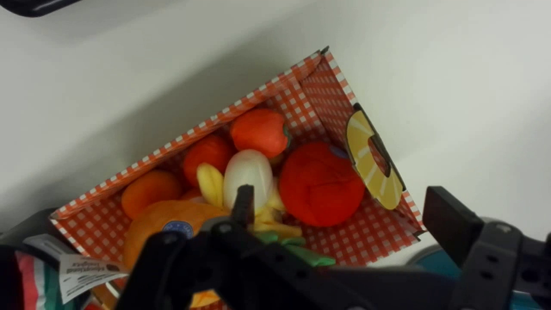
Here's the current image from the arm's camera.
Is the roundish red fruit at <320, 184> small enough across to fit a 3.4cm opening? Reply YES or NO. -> NO
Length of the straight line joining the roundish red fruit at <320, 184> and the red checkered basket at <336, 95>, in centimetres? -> Approx. 8.0cm
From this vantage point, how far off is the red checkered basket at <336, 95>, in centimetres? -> Approx. 24.9cm
